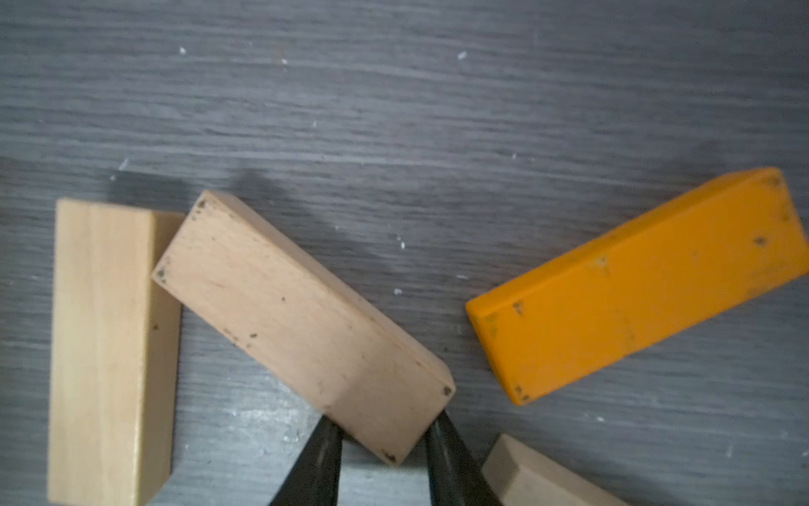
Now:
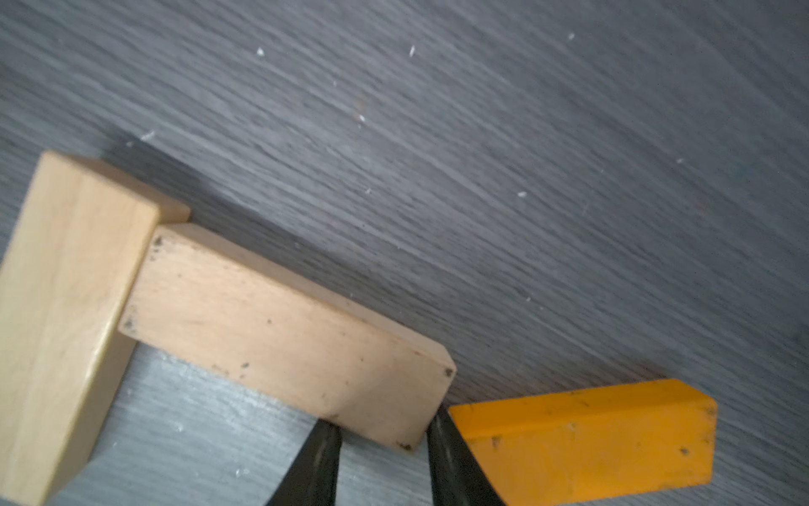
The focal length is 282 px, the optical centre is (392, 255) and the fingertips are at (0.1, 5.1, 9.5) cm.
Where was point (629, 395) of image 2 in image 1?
[672, 207]
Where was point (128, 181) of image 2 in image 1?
[122, 203]
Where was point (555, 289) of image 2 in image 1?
[539, 133]
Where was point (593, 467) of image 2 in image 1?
[651, 299]
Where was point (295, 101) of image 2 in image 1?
[224, 76]
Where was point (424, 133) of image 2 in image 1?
[344, 46]
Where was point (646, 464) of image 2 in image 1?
[716, 273]
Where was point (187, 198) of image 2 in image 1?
[169, 203]
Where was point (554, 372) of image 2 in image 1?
[577, 221]
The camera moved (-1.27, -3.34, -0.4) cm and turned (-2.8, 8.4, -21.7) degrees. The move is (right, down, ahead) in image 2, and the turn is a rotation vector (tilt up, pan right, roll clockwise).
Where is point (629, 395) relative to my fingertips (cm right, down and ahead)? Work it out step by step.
Match in image 1: (672, 207)
Lens distortion: small, but non-square pixels can throw off triangulation
Estimated depth: about 9.8 cm
Right of the camera: about 8.3 cm
Down from the camera: about 4.5 cm
Offset = (right, down, depth) - fingertips = (8.3, 4.5, 9.8) - (0.1, 5.1, 9.5) = (8.2, -0.6, 0.3) cm
Would closing now pinch that exact spot? no
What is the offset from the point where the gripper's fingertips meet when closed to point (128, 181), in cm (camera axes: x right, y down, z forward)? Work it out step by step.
Match in image 1: (122, 203)
Lens distortion: small
Corrected for the turn = (122, 203) rotated by (2.8, -8.4, 21.7) degrees = (75, 55)
Parallax in y = 55 - 181 = -126 px
Pixels from centre = 55 - 255 = -200 px
Depth = (focal length * move down - pixels from centre * move ahead) / parallax = (282 * (-3.34) - (-200) * (-0.4)) / (-126) = (-941.88 - 80) / (-126) = -1021.88 / (-126) = 8.1 cm
Right of the camera = (x - centre x) * depth / focal length = (128 - 392) * 8.1 / 282 = -7.6 cm
Down from the camera = (y - centre y) * depth / focal length = (181 - 255) * 8.1 / 282 = -2.1 cm
Offset = (right, down, depth) - fingertips = (-7.6, -2.1, 8.1) - (0.1, 5.1, 9.5) = (-7.7, -7.2, -1.4) cm
Would closing now pinch that exact spot? no
